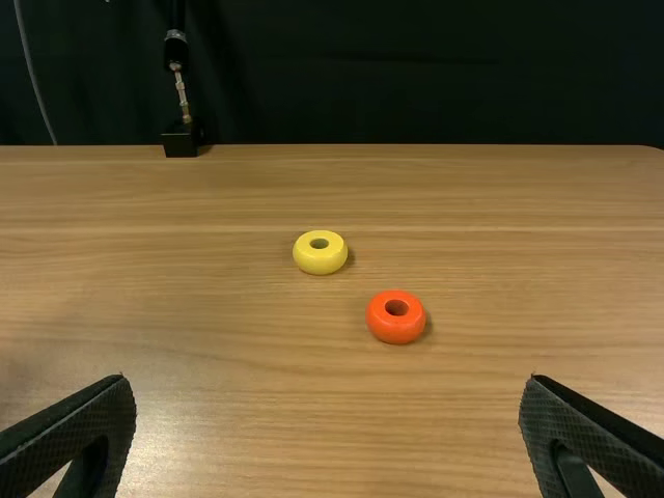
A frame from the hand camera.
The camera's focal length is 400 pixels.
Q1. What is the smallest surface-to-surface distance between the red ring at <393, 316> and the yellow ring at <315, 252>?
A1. ~0.056 metres.

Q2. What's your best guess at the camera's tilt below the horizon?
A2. ~36°.

